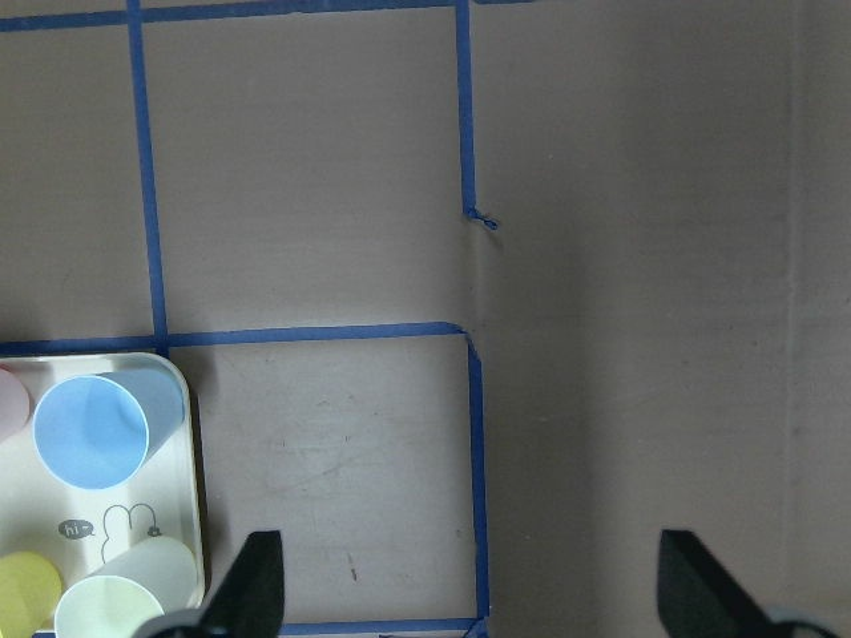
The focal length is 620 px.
Q: How far should the end effector advance along its axis to be level with the blue cup located at <89, 428> in millimetres? Tell me briefly.
A: 281 mm.
Q: To grab the blue cup located at <89, 428>, do I steer left or right? Answer in a sentence.
A: That's left.
